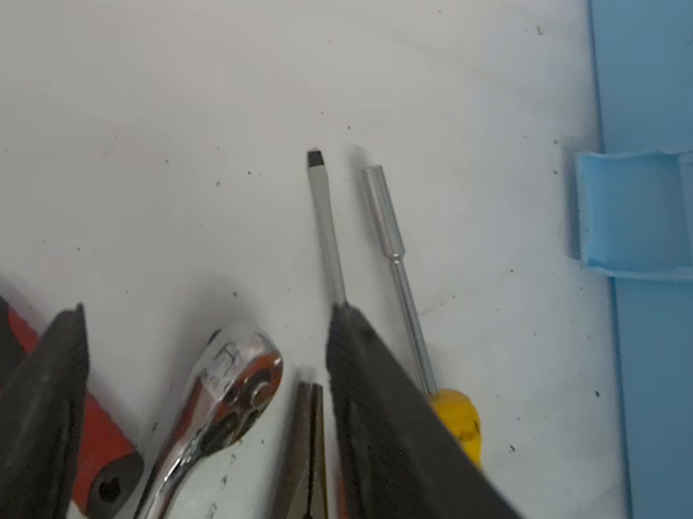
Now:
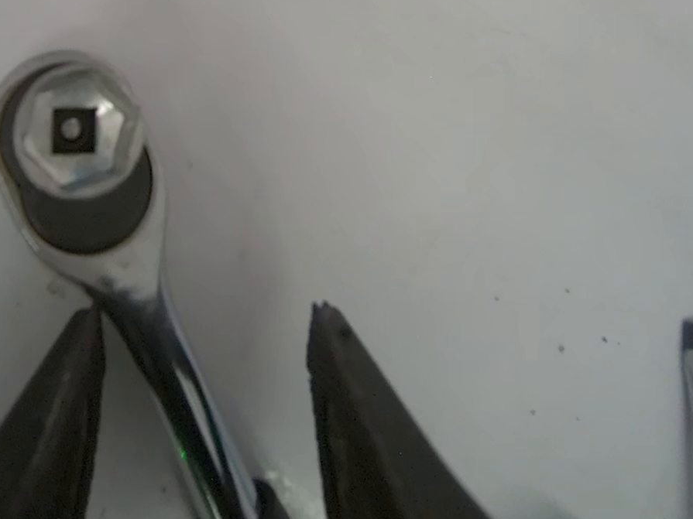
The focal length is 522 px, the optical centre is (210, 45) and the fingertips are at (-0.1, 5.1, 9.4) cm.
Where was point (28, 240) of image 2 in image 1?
out of view
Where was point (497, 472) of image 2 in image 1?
[176, 265]
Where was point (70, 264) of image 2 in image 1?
out of view
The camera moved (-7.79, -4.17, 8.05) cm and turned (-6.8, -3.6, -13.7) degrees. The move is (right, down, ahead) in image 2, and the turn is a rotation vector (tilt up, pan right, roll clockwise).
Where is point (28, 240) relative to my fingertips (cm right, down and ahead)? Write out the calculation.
Same point in image 1: out of view, so can't triangulate
Depth ≈ 9.5 cm
Right of the camera ≈ -3.3 cm
Down from the camera ≈ 3.3 cm
From the fingertips = (right, down, depth) - fingertips = (-3.3, 3.3, 9.5) - (-0.1, 5.1, 9.4) = (-3.2, -1.8, 0.1) cm
Between the fingers? maybe
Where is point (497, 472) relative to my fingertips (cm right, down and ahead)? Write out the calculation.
Same point in image 1: (176, 265)
Lens distortion: small
With the camera's turn undone = (176, 265) rotated by (6.8, 3.6, 13.7) degrees = (168, 185)
Parallax in x = 168 - 497 = -329 px
Pixels from centre = 168 - 210 = -42 px
Depth = (focal length × move right - pixels from centre × move ahead) / parallax = (522 × (-7.79) - (-42) × 8.05) / (-329) = (-4066.38 - (-338.1)) / (-329) = -3728.28 / (-329) = 11.3 cm
Right of the camera ≈ 6.2 cm
Down from the camera ≈ 8.7 cm
From the fingertips = (right, down, depth) - fingertips = (6.2, 8.7, 11.3) - (-0.1, 5.1, 9.4) = (6.3, 3.6, 1.9) cm
Between the fingers? no
